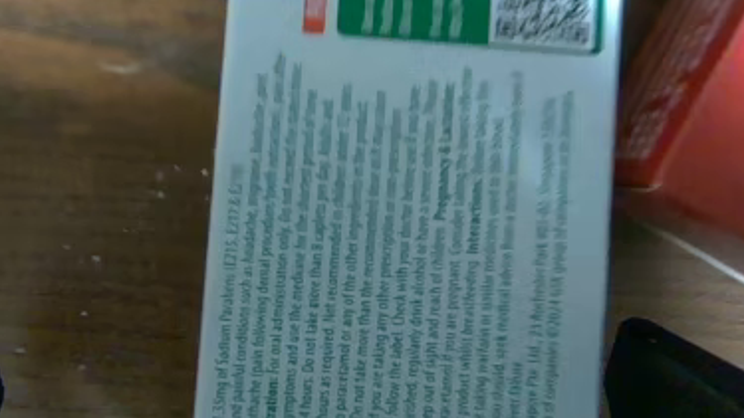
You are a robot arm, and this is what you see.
How far are the tips of the gripper jaws from the white panadol box near (407,258)? Report lengths in millimeters. Number only. Answer: 28
